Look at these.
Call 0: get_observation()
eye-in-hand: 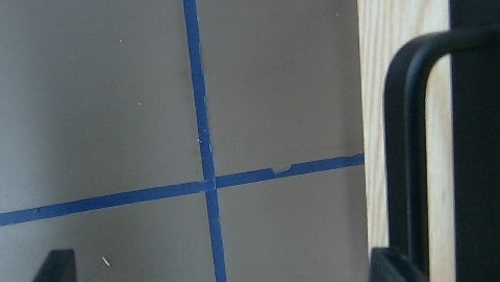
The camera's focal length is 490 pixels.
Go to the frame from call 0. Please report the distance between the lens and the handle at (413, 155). Around 174 millimetres
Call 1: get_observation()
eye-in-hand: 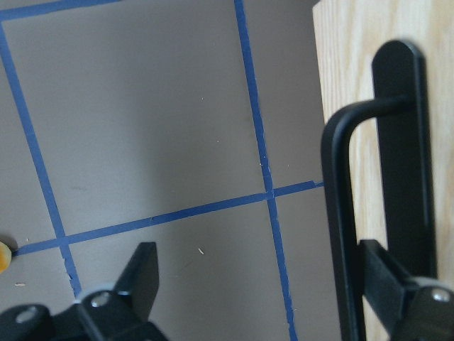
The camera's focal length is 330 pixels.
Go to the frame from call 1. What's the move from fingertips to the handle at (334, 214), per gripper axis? Right: 30 millimetres, up: 25 millimetres and back: 19 millimetres
